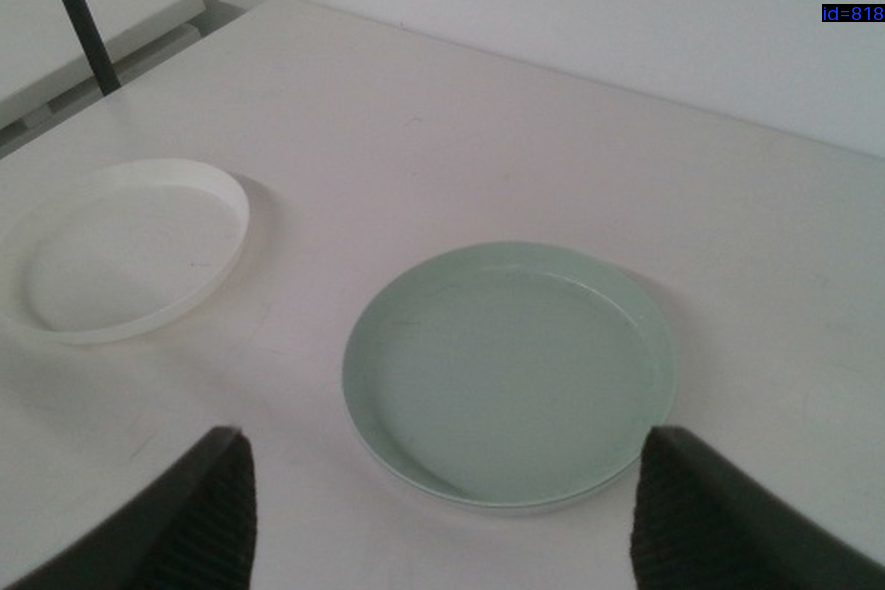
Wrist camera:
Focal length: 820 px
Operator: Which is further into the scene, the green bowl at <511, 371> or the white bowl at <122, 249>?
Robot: the white bowl
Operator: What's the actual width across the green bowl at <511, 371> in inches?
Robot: 7.3 in
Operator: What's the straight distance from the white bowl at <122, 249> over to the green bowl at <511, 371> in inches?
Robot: 12.3 in
